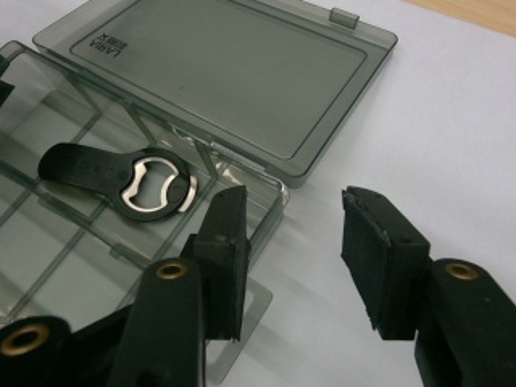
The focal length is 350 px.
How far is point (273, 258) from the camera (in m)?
0.19
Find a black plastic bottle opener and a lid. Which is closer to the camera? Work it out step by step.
Black plastic bottle opener: at (107, 173), depth ≈ 20.1 cm
Lid: at (252, 70), depth ≈ 24.0 cm
Compare the depths: 20.1 < 24.0
Closer to the camera: black plastic bottle opener
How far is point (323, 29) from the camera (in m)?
0.25
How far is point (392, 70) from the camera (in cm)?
23.2
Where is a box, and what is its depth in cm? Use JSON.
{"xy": [223, 81], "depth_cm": 23.8}
